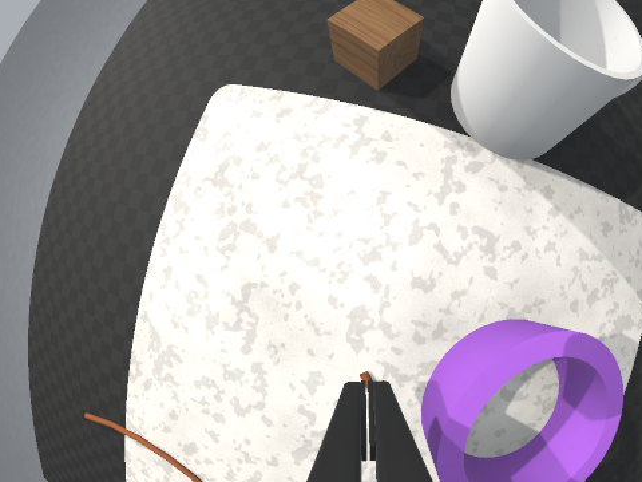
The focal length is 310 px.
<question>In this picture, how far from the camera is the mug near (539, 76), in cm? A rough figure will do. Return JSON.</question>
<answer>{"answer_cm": 9}</answer>
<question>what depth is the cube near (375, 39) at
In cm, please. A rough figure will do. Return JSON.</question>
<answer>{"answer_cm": 14}</answer>
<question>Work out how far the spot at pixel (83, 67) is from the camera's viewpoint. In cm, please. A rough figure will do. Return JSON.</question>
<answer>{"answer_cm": 128}</answer>
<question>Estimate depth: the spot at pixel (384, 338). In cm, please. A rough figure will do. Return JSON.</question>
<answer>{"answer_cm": 15}</answer>
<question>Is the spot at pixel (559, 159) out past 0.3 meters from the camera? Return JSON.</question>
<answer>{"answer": false}</answer>
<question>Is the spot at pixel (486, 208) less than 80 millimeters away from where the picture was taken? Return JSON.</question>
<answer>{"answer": false}</answer>
